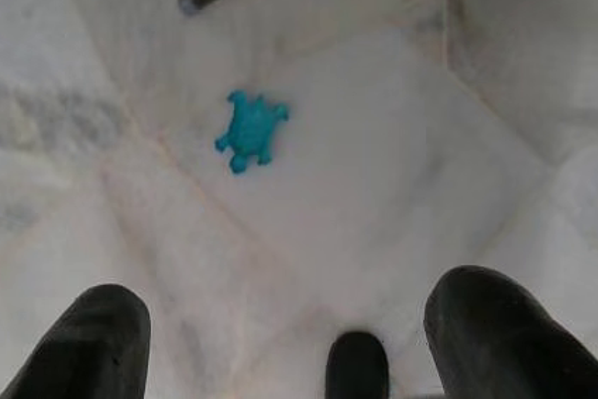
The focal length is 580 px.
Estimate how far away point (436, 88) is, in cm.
64.5
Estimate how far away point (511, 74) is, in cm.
64.1
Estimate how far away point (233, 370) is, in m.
0.655
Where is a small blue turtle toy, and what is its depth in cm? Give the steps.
Pixel: (254, 120)
Edge pixels: (232, 171), (262, 96)
Apparent size = √((262 − 232)² + (171 − 96)²) = 81 px
True size ≈ 8.9 cm
Depth = focal length × true size / apparent size = 580 × 8.9 / 81 = 63.7 cm
